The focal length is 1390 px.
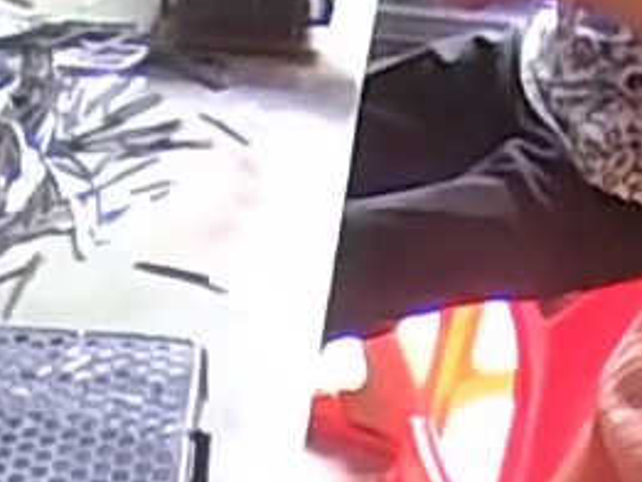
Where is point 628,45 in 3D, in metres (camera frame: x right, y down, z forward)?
(0.268, -0.171, 1.217)

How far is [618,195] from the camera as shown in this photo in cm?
118.9

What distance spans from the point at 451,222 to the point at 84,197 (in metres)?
0.329

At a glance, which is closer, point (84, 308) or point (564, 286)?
point (84, 308)

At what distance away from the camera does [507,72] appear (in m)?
1.411

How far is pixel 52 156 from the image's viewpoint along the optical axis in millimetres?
1045

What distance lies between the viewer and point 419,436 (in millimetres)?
1606

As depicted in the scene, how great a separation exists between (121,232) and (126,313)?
0.073 m

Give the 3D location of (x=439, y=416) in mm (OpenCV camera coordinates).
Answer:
(142, 213, 1704)

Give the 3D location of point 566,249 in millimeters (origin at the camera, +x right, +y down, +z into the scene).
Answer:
(211, 7, 1204)

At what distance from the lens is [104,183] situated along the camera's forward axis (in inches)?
39.89

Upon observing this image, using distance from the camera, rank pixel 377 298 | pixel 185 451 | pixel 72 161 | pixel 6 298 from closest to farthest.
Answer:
pixel 185 451 → pixel 6 298 → pixel 72 161 → pixel 377 298

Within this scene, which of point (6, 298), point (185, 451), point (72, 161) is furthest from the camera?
point (72, 161)

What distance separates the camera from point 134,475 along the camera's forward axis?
0.604 metres

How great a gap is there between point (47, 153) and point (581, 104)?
477 millimetres

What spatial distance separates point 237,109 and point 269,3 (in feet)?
0.464

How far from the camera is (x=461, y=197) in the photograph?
1194mm

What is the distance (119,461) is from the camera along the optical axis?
61.0 centimetres

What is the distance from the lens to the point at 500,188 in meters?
1.196

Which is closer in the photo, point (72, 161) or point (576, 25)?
point (72, 161)

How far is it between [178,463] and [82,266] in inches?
12.49

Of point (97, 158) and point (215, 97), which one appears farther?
point (215, 97)

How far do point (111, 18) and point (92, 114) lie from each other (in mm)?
237
